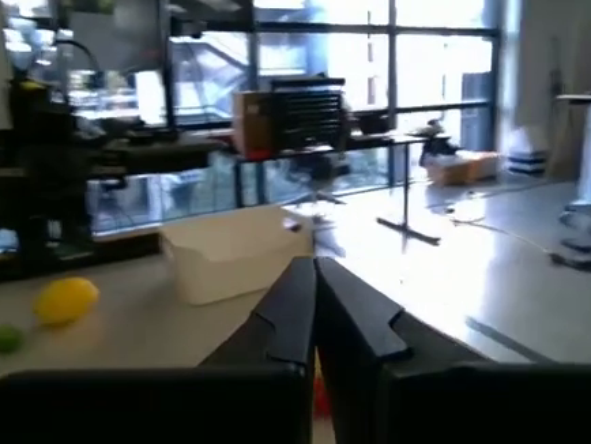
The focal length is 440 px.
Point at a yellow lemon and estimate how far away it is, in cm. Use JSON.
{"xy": [68, 296], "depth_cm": 52.7}
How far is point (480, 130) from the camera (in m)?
5.338
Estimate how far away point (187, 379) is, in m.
0.035
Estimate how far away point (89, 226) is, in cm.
87.4
